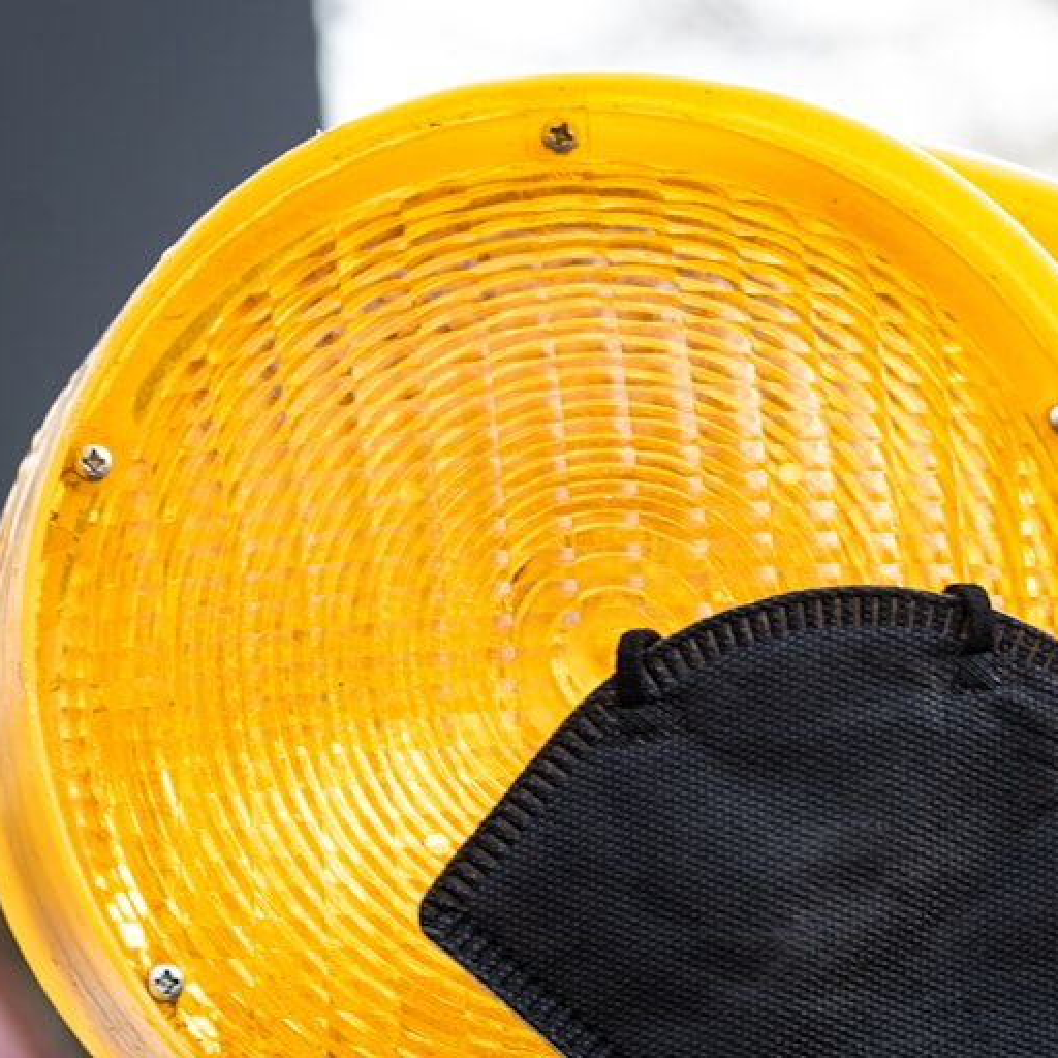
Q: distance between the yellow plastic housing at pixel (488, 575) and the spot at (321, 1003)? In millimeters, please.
81 mm
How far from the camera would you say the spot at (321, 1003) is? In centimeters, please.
73.8 cm
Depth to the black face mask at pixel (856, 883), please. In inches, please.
27.6 in
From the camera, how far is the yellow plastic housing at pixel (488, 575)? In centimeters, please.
74.3 cm
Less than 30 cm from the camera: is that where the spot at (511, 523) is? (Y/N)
N
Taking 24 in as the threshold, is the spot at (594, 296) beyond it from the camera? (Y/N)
Y
